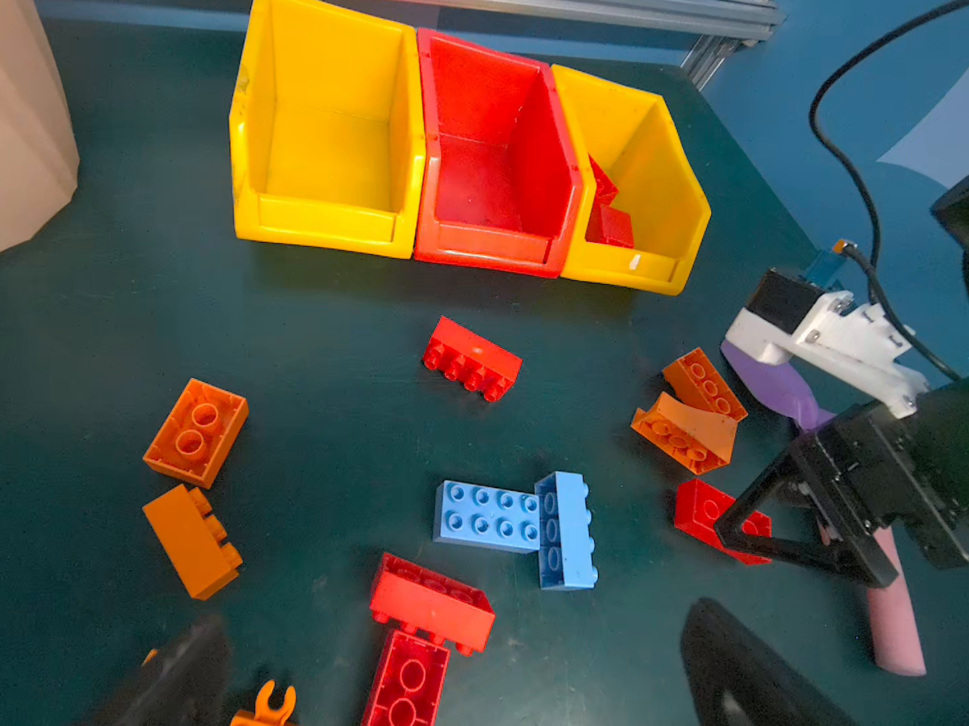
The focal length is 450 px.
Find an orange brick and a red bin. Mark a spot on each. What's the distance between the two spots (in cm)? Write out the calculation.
Orange brick: at (186, 527), depth: about 21.7 cm
Red bin: at (503, 176), depth: about 42.6 cm
Gap across the image: about 30.3 cm
Depth gap = 42.6 - 21.7 = 20.9 cm
Distance = sqrt(gap across the image^2 + depth gap^2) = sqrt(30.3^2 + 20.9^2) = 36.8 cm
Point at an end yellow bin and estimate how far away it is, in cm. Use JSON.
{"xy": [324, 115], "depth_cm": 39.4}
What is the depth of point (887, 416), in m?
0.213
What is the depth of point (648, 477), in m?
0.342
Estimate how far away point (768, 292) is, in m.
0.248
